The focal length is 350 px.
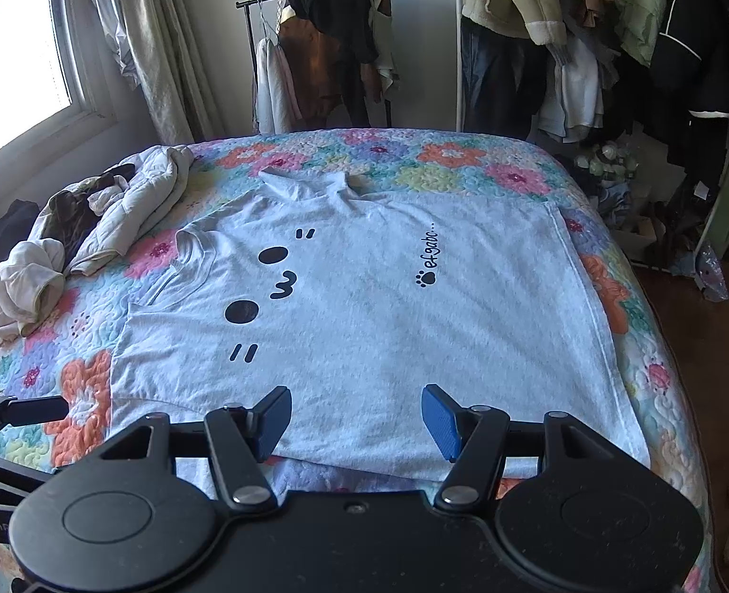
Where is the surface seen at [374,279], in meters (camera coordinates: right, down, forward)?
(0.014, -0.024, 0.502)

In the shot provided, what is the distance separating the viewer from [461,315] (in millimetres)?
439

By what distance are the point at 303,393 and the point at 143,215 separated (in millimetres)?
572

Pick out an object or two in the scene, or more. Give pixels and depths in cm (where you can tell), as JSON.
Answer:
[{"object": "wooden floor", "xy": [681, 316]}, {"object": "T-shirt", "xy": [382, 326], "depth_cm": 43.5}]

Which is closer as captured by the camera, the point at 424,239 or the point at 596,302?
the point at 596,302

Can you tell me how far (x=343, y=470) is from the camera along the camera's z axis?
309 millimetres

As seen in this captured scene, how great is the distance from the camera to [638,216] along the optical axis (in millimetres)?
1329

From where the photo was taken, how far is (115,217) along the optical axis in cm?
60.1

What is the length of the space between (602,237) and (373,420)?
538mm

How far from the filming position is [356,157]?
32.96 inches

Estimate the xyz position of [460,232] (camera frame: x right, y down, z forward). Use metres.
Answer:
(0.158, -0.105, 0.563)

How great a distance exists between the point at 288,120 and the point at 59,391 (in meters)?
1.187

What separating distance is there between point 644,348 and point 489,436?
0.457 m

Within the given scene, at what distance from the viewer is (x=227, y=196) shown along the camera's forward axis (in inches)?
29.10

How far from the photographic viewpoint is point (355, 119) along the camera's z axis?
48.86 inches

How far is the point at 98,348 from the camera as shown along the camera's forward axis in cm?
43.8

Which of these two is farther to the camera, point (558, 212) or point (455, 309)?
point (558, 212)

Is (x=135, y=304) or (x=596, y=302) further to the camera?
(x=135, y=304)
